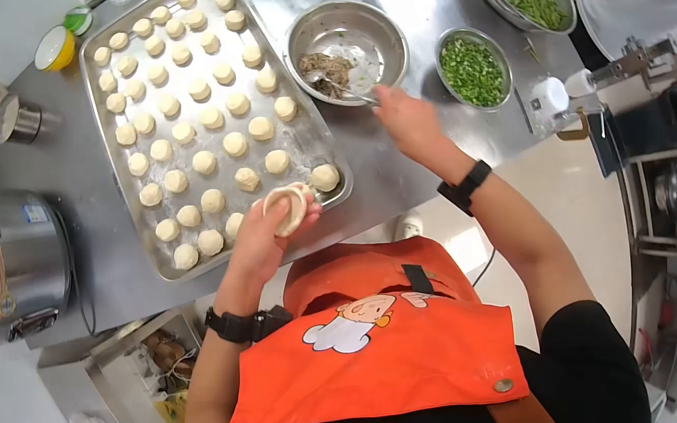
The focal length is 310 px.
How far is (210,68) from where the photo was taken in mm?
521

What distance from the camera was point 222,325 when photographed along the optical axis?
342 mm

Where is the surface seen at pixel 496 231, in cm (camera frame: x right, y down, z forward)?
(19.8, 2.6, 35.3)

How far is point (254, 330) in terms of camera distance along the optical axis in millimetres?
357

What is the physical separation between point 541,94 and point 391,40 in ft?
1.13

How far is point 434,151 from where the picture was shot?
1.251ft

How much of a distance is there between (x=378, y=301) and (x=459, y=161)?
0.20 metres

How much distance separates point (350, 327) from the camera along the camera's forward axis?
30.9cm

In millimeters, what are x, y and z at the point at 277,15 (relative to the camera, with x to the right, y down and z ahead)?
(-111, -392, 526)

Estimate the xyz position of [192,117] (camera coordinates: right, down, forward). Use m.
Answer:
(-0.272, -0.178, 0.521)

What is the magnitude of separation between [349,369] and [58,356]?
2.543 feet

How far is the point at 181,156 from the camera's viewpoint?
521 mm

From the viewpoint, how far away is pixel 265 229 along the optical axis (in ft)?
1.22

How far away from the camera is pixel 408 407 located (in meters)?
0.18

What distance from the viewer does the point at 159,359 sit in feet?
3.42

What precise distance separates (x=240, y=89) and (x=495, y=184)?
460 millimetres

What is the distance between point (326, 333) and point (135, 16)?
0.72 metres
